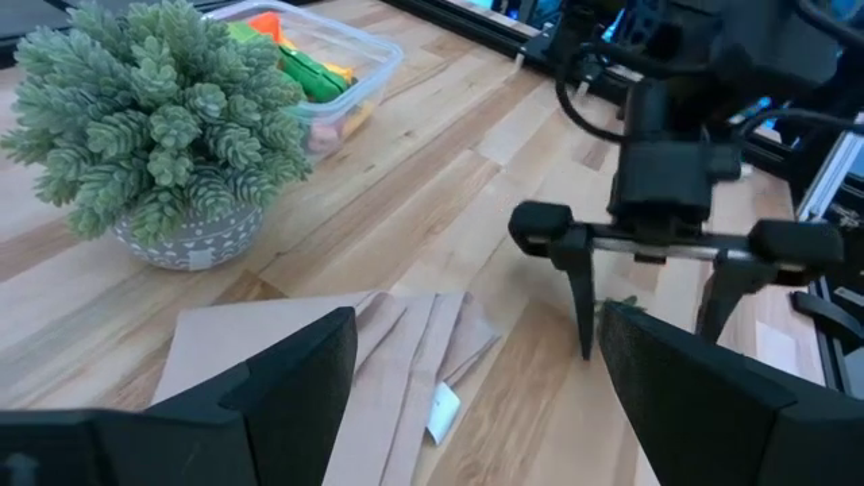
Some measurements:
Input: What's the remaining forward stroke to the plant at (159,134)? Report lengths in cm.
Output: 11 cm
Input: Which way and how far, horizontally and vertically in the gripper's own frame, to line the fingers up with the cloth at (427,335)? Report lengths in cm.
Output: 2 cm to the left, then 9 cm down
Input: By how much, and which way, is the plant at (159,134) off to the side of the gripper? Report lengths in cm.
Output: 14 cm to the left
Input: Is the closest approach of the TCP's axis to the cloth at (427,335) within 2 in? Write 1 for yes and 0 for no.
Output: 0
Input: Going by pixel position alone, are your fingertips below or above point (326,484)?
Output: above
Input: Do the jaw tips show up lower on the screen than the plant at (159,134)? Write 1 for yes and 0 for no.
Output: 1
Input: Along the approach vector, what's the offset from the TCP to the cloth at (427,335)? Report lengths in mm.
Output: 135 mm
